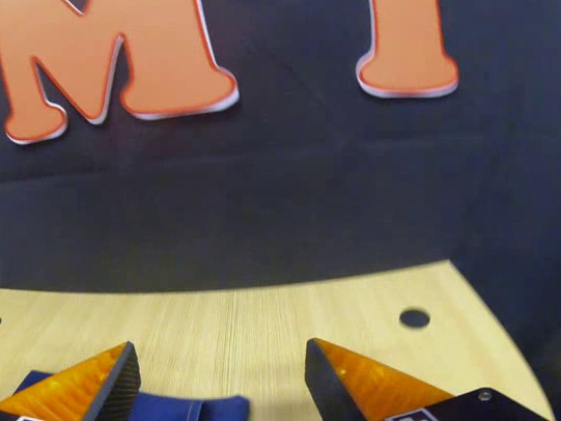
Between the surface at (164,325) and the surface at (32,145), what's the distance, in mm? 399 millimetres
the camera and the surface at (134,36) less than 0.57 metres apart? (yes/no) yes
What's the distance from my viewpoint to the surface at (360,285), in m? 0.594 metres
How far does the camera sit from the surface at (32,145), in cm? 36.8 centimetres
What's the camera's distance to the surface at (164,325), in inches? 20.3 inches
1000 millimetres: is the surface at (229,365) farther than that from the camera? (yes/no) no
